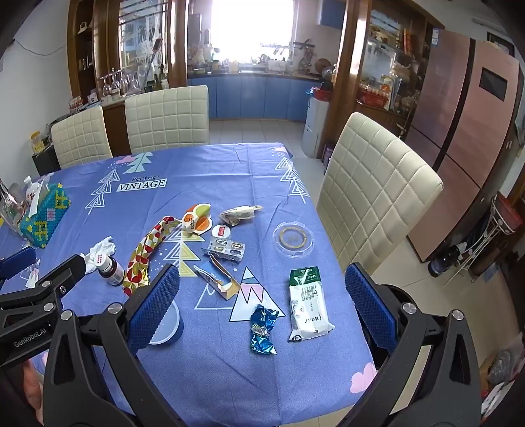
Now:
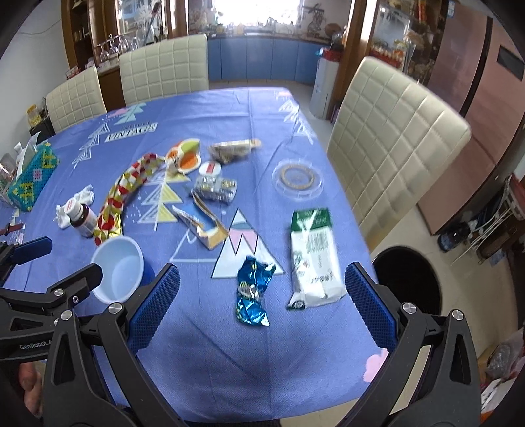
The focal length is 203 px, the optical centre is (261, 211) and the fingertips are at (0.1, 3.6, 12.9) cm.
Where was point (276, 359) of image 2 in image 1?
[282, 378]
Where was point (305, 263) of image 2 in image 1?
[300, 309]
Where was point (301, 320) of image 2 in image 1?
[299, 349]
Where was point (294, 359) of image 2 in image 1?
[295, 378]
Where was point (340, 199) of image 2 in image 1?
[328, 253]
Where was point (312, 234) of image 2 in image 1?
[305, 286]
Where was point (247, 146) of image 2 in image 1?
[251, 211]
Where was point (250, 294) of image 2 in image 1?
[261, 333]
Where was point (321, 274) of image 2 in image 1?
[312, 316]
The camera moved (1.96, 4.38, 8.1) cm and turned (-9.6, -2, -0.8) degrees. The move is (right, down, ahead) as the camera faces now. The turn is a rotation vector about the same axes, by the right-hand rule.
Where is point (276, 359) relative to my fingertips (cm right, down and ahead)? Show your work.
Same point in image 1: (282, 378)
Lens distortion: too large to triangulate
Depth by eye: about 18.5 cm
Right of the camera: about 1.7 cm
Down from the camera: about 16.8 cm
Offset = (right, down, depth) - fingertips = (1.7, 16.8, 18.5) - (0.1, 3.6, 12.9) = (1.6, 13.2, 5.6) cm
Between the fingers? no
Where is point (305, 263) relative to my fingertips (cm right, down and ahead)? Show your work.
Same point in image 1: (300, 309)
Lens distortion: too large to triangulate
Depth by eye: about 22.9 cm
Right of the camera: about 5.1 cm
Down from the camera: about 6.2 cm
Offset = (right, down, depth) - fingertips = (5.1, 6.2, 22.9) - (0.1, 3.6, 12.9) = (5.0, 2.6, 10.0) cm
Between the fingers? no
